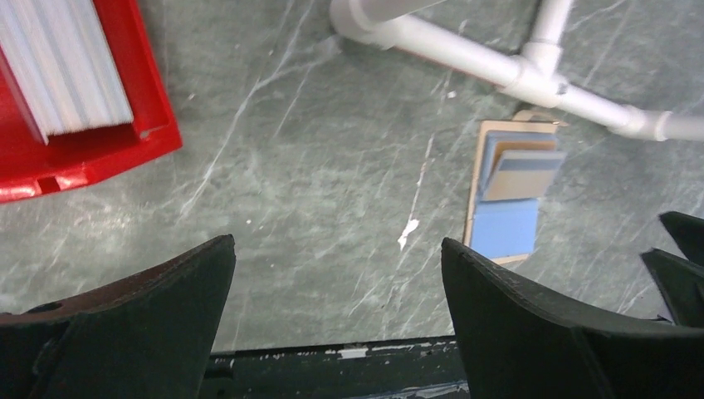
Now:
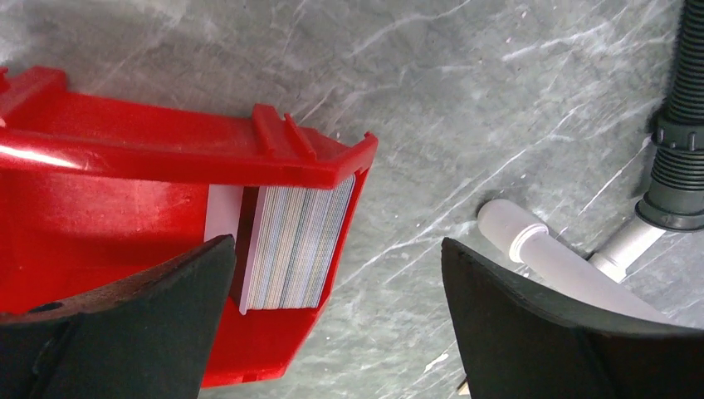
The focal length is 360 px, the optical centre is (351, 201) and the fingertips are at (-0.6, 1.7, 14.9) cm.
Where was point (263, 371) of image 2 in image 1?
[63, 173]
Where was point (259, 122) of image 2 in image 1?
out of view
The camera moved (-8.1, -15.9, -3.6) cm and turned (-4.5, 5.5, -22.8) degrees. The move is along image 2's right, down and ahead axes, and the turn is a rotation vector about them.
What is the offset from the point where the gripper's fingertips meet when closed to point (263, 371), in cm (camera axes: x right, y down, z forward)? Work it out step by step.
Same point in image 1: (63, 173)
Lens distortion: small
With the camera's turn undone = (63, 173) rotated by (4.5, -5.5, 22.8) degrees = (39, 12)
Disparity in y = 12 - 371 = -359 px
Pixels from centre = 12 - 201 = -189 px
Depth = (focal length * move down - pixels from centre * move ahead) / disparity = (360 * (-15.9) - (-189) * (-3.6)) / (-359) = (-5724 - 680.4) / (-359) = -6404.4 / (-359) = 17.8 cm
Right of the camera = (x - centre x) * depth / focal length = (263 - 351) * 17.8 / 360 = -4.4 cm
Down from the camera = (y - centre y) * depth / focal length = (371 - 201) * 17.8 / 360 = 8.4 cm
Offset = (right, down, depth) - fingertips = (-4.4, 8.4, 17.8) - (-0.6, 1.7, 14.9) = (-3.8, 6.7, 2.9) cm
Between the fingers? no
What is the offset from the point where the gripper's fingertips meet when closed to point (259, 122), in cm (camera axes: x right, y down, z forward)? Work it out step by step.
Same point in image 1: out of view, so can't triangulate
Depth ≈ 16.5 cm
Right of the camera = (x - centre x) * depth / focal length = (259 - 351) * 16.5 / 360 = -4.2 cm
Down from the camera = (y - centre y) * depth / focal length = (122 - 201) * 16.5 / 360 = -3.6 cm
Offset = (right, down, depth) - fingertips = (-4.2, -3.6, 16.5) - (-0.6, 1.7, 14.9) = (-3.6, -5.3, 1.6) cm
Between the fingers? no
